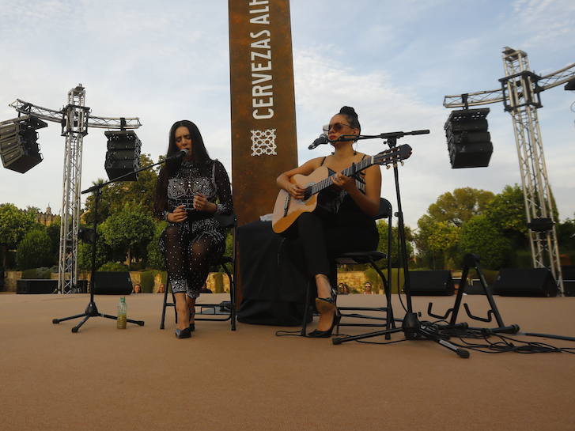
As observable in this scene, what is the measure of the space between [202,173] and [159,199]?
42cm

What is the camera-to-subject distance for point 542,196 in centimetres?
1487

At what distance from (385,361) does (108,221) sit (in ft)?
82.1

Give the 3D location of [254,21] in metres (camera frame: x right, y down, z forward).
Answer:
(-0.40, -2.28, 5.56)

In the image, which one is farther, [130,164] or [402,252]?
[130,164]

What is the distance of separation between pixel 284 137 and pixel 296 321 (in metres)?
2.00

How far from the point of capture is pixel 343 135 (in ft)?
12.1

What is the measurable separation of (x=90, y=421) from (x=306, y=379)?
969 mm

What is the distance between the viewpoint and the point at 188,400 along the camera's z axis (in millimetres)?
1730

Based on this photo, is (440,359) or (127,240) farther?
(127,240)

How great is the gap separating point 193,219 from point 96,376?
1894mm

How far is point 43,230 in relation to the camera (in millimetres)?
28156

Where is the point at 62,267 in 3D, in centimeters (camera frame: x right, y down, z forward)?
(-745, 176, 1523)

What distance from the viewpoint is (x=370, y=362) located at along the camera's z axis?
101 inches

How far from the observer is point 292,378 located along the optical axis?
7.07 feet

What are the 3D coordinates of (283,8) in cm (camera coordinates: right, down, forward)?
(-6, -241, 554)

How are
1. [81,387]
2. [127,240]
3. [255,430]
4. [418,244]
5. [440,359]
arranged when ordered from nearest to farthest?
[255,430] < [81,387] < [440,359] < [127,240] < [418,244]

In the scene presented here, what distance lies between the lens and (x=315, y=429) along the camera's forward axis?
1495mm

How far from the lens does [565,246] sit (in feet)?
64.9

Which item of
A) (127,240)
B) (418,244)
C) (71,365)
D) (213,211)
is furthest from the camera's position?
(418,244)

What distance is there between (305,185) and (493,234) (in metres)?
19.3

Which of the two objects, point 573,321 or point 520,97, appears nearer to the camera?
point 573,321

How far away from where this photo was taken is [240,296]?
180 inches
